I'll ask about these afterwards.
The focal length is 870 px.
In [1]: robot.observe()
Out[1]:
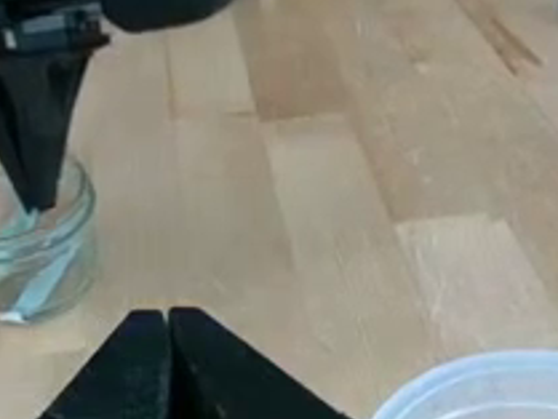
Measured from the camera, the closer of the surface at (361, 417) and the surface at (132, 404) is the surface at (132, 404).
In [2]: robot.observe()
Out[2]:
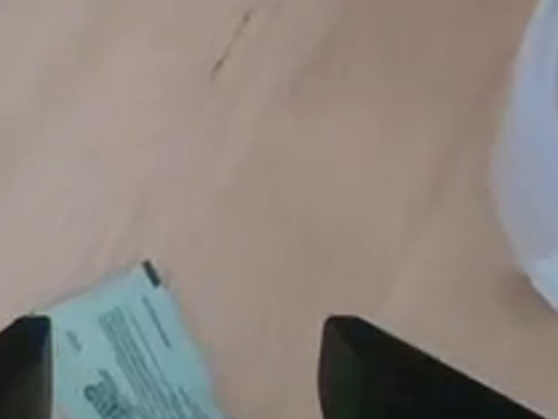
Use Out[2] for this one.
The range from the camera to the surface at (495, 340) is 22.7 cm.
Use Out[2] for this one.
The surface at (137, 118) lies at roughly 22.6 cm from the camera.
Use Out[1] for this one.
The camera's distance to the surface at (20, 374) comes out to 34.2 cm.
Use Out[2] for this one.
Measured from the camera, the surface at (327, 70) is 24.3 cm away.
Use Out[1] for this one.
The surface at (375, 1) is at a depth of 60.1 cm.
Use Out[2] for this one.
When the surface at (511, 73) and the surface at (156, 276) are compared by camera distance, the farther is the surface at (511, 73).
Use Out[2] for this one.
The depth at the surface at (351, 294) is 22.3 cm.
